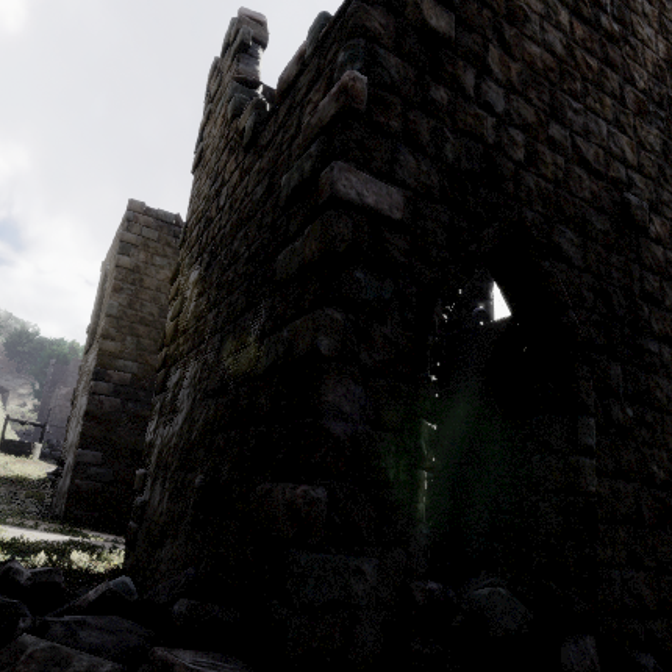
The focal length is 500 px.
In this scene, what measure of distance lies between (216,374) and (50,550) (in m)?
5.43

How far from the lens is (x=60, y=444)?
1183 inches

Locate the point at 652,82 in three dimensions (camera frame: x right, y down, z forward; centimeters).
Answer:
(411, -329, 736)

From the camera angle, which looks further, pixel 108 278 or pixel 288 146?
pixel 108 278

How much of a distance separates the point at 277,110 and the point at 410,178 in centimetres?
236

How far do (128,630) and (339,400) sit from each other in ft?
7.09

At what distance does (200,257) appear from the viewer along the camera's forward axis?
25.5ft

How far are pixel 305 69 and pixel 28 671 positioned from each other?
5567 mm

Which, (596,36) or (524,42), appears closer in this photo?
(524,42)

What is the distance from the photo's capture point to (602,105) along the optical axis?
21.4 feet

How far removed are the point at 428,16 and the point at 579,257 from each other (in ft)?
9.10

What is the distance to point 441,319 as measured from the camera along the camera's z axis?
4306mm

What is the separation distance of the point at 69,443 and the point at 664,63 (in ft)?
57.5

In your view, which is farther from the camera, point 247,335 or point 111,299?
point 111,299

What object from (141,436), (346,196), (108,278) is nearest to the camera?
(346,196)

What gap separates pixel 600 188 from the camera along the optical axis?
6.11 meters

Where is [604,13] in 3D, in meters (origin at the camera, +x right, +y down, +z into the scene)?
(3.31, -4.01, 7.04)

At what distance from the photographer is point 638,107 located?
7.00 meters

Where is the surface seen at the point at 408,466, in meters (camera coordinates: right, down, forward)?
(0.54, 1.00, 3.79)

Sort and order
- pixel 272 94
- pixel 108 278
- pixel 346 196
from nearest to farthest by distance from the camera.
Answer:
pixel 346 196 < pixel 272 94 < pixel 108 278

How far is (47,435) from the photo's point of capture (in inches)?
1628

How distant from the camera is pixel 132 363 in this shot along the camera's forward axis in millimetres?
15115

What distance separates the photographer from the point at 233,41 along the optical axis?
9166 millimetres
